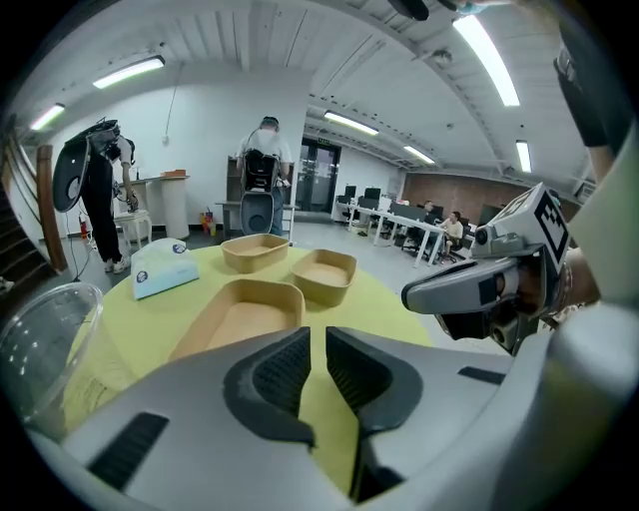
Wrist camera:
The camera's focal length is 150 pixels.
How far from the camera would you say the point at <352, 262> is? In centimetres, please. Roughly 35 cm.
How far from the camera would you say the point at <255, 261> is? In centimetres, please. Roughly 29 cm.
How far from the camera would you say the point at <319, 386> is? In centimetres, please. Roughly 12 cm.
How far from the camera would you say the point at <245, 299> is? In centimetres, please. Roughly 21 cm.
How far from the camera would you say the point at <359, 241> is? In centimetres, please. Roughly 344 cm.
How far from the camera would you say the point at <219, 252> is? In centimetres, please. Roughly 37 cm.
